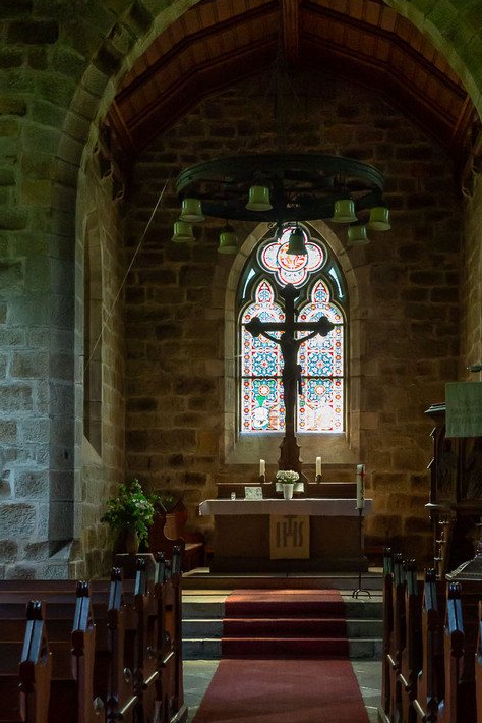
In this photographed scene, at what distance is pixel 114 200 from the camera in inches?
403

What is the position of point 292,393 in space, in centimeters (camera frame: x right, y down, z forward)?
(52, 33, 979)

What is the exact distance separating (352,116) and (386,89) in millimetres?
471

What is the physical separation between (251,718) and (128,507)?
4.36 meters

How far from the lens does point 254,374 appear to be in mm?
10800

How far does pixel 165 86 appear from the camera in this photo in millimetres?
9998

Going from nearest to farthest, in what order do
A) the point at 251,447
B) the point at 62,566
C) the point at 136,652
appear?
the point at 136,652 → the point at 62,566 → the point at 251,447

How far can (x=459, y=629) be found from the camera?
2.46 meters

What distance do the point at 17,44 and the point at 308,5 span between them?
343 cm

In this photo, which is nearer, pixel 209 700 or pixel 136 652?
pixel 136 652

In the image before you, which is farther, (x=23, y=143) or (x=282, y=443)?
(x=282, y=443)

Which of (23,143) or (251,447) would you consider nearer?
(23,143)

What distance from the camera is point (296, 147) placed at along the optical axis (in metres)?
10.6

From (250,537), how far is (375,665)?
2781 mm

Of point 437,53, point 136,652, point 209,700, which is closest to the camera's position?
point 136,652

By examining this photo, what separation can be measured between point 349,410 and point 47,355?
4414 millimetres

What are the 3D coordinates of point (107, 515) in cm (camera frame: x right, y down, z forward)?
(-119, 138, 863)

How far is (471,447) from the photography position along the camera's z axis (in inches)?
238

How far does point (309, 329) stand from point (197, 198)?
8.77ft

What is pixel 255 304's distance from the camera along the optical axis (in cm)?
1093

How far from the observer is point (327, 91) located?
35.1ft

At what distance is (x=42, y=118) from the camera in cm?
713

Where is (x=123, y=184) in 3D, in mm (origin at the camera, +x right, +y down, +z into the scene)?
(-1230, -1850, 10332)
